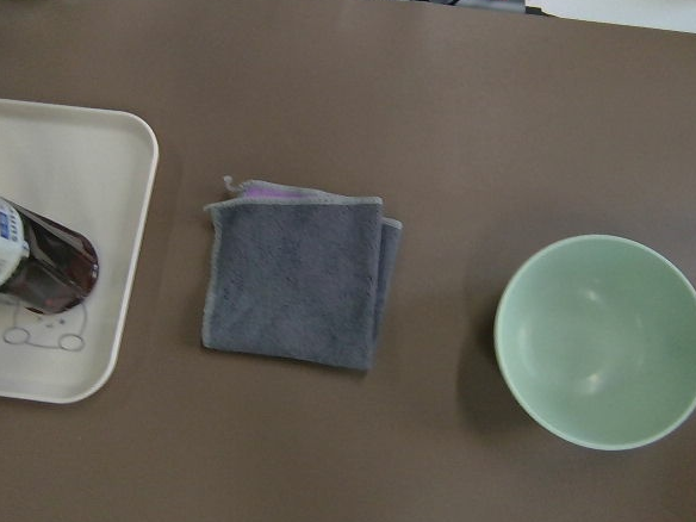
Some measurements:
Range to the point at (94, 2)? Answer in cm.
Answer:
46 cm.
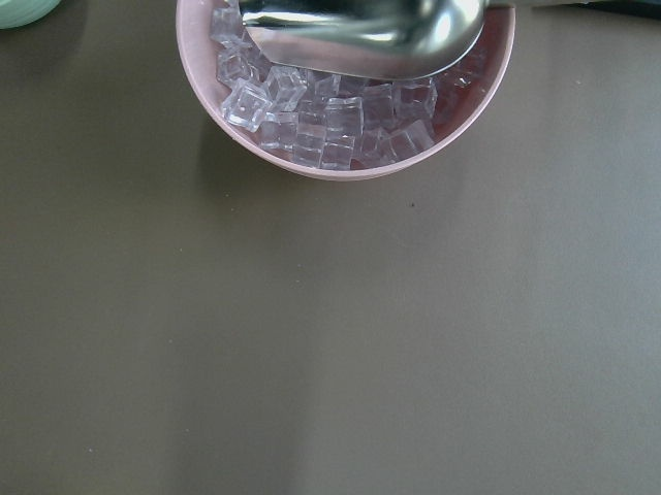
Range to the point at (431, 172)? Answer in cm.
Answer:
36 cm.
